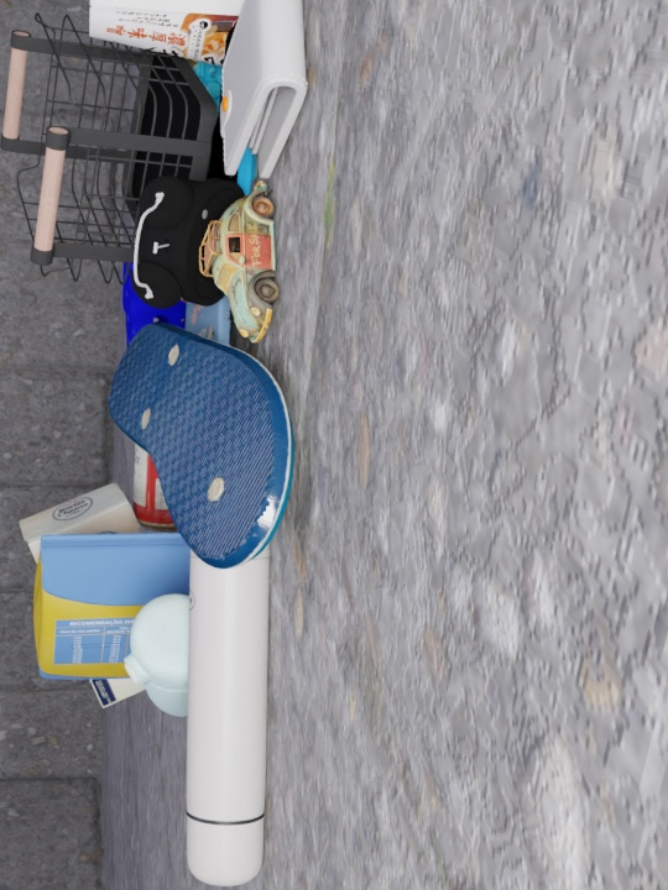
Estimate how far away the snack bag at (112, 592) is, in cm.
97.8
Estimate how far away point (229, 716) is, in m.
0.72
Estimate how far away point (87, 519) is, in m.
1.10
